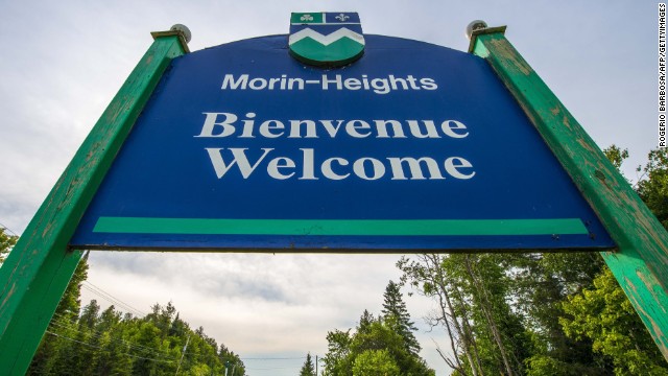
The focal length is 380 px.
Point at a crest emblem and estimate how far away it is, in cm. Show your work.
Location: (326, 38)
Edge pixels: (289, 37), (363, 40)
Size in pixels = √((363 - 289)² + (40 - 37)²) = 74 px
Real size ≈ 46.0 cm
Depth = focal length × real size / size in pixels = 380 × 46.0 / 74 = 236.2 cm
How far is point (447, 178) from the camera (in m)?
1.64
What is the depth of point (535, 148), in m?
1.74
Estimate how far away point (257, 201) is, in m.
1.55
